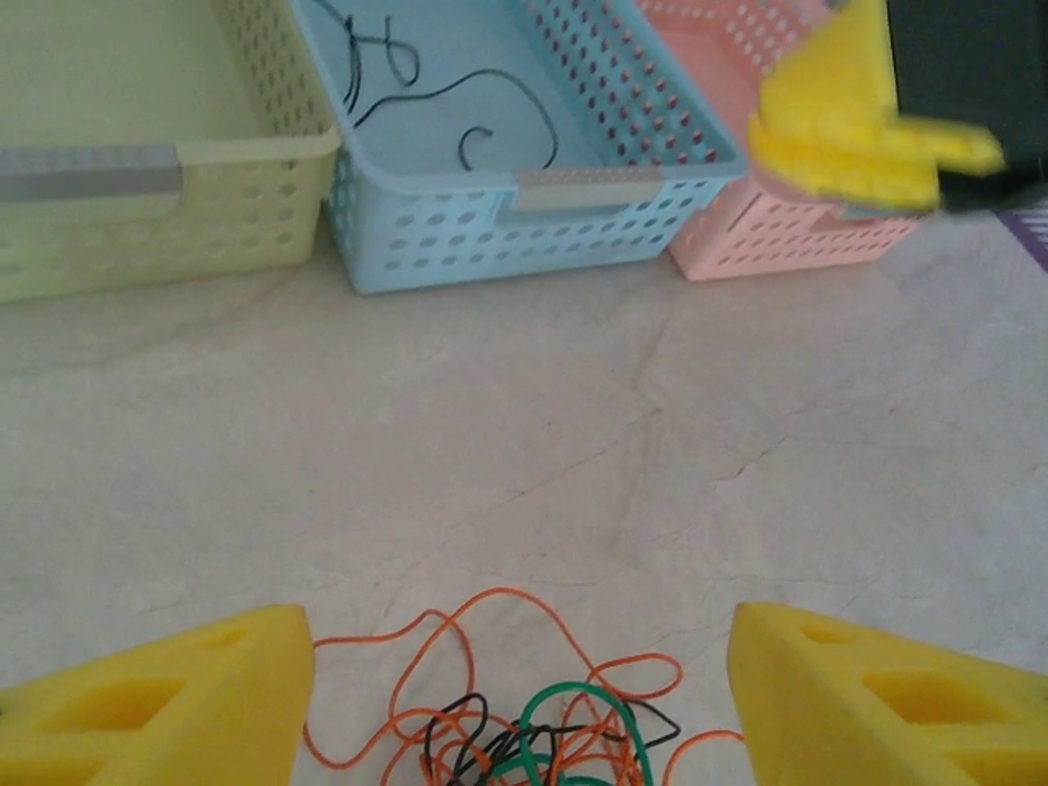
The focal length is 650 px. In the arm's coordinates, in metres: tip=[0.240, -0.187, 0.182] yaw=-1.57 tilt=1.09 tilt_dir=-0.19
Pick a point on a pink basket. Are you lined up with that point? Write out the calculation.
Pink basket: at (762, 228)
Where the gripper would land if lowered straight down: (358, 753)
Error right in the picture ≈ 0.181 m
Error up in the picture ≈ 0.259 m
Picture right, in the arm's axes = (cos(yaw), sin(yaw)) = (cos(-1.57), sin(-1.57)) = (0.001, -1.000)
Picture up, in the arm's axes = (-sin(yaw), cos(yaw)) = (1.000, 0.001)
Move = error right * picture right + error up * picture up = 0.181 * (0.001, -1.000) + 0.259 * (1.000, 0.001) = (0.259, -0.181) m
New position = tip + move = (0.240, -0.187) + (0.259, -0.181) = (0.499, -0.368) m
Distance to move = sqrt(0.259^2 + (-0.181)^2) = 0.316 m
Lined up (within 0.02 m)? 0.316 >= 0.02, so no
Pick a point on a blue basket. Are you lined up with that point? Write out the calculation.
Blue basket: at (619, 189)
Where the gripper would land if lowered straight down: (358, 753)
Error right in the picture ≈ 0.075 m
Error up in the picture ≈ 0.220 m
Picture right, in the arm's axes = (cos(yaw), sin(yaw)) = (cos(-1.57), sin(-1.57)) = (0.001, -1.000)
Picture up, in the arm's axes = (-sin(yaw), cos(yaw)) = (1.000, 0.001)
Move = error right * picture right + error up * picture up = 0.075 * (0.001, -1.000) + 0.220 * (1.000, 0.001) = (0.220, -0.075) m
New position = tip + move = (0.240, -0.187) + (0.220, -0.075) = (0.460, -0.262) m
Distance to move = sqrt(0.220^2 + (-0.075)^2) = 0.232 m
Lined up (within 0.02 m)? 0.232 >= 0.02, so no
